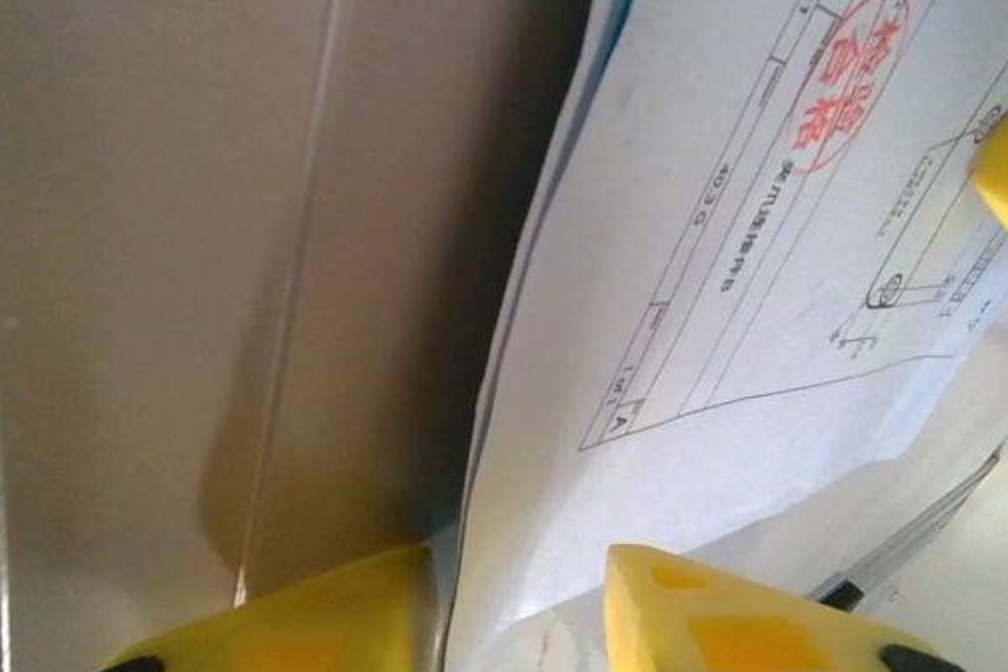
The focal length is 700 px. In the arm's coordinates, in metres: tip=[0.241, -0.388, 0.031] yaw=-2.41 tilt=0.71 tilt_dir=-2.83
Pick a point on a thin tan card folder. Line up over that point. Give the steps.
Thin tan card folder: pixel (153, 248)
Going straight down, the gripper lands at: (481, 535)
Error right in the image ≈ -0.024 m
Error up in the image ≈ 0.059 m
Image right, in the arm's axes = (cos(yaw), sin(yaw)) = (cos(-2.41), sin(-2.41)) = (-0.744, -0.668)
Image up, in the arm's axes = (-sin(yaw), cos(yaw)) = (0.668, -0.744)
Move = error right * image right + error up * image up = -0.024 * (-0.744, -0.668) + 0.059 * (0.668, -0.744) = (0.057, -0.028) m
New position = tip + move = (0.241, -0.388) + (0.057, -0.028) = (0.298, -0.416) m
Distance to move = sqrt(0.057^2 + (-0.028)^2) = 0.064 m
Lined up already (within 0.02 m)? 0.064 >= 0.02, so no
